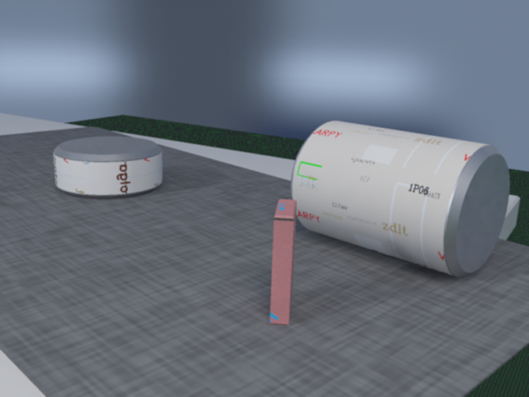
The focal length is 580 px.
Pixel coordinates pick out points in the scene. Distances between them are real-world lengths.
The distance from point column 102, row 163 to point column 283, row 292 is 23 centimetres.
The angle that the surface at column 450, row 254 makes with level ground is 72°.
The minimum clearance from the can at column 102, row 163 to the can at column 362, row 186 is 14 centimetres.
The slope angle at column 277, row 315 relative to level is 90°.
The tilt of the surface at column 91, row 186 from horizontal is 90°.
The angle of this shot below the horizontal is 16°.
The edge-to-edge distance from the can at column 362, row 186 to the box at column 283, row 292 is 6 centimetres.
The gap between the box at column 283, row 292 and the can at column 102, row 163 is 20 centimetres.
